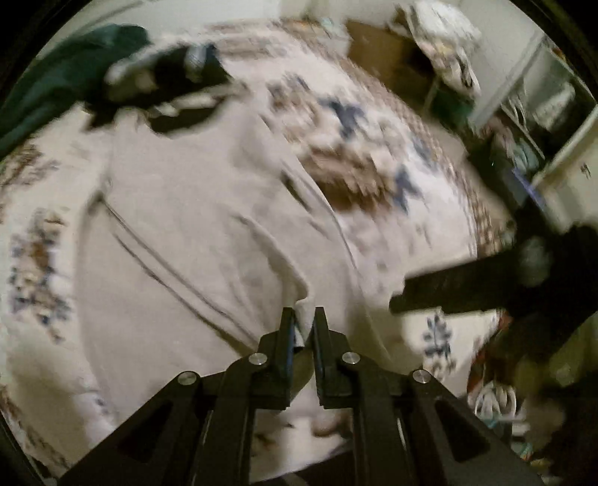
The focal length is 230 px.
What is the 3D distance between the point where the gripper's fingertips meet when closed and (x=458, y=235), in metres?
0.323

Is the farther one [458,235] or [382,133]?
[382,133]

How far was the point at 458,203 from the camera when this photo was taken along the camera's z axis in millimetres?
352

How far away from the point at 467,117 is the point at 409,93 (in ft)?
1.957

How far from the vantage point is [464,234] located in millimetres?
321

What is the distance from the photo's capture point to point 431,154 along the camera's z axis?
1.324 ft

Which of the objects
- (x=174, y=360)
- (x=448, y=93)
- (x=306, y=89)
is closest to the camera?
(x=174, y=360)

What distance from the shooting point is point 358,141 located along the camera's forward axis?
353 mm

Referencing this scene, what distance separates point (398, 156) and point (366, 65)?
1.610 metres

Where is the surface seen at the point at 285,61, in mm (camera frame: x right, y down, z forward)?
(-49, -568, 501)

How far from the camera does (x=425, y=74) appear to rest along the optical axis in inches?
44.65

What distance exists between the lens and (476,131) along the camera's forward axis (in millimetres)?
1547

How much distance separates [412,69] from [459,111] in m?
0.614

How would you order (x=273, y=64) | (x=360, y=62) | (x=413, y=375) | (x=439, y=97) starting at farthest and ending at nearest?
(x=439, y=97), (x=360, y=62), (x=273, y=64), (x=413, y=375)

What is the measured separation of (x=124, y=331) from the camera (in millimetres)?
155

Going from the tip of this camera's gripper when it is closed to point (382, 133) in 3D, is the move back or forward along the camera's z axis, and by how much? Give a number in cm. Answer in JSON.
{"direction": "forward", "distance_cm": 25.6}

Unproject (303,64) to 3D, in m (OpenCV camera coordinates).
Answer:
(0.003, -0.550, 0.502)

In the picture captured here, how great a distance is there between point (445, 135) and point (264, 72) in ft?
5.996

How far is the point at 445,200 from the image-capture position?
342 mm

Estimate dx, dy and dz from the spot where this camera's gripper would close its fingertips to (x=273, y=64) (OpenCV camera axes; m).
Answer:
(-0.080, -0.561, 0.346)

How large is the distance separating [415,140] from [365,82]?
0.281 m

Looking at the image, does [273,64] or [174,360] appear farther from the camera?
[273,64]

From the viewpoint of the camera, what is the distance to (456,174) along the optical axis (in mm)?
402

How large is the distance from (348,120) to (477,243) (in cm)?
33.2

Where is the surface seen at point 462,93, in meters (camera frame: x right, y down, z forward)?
(1.157, -1.150, 1.037)

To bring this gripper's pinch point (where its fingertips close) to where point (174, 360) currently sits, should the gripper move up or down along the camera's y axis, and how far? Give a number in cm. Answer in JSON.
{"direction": "down", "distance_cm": 5.6}

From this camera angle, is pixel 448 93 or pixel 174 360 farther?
pixel 448 93
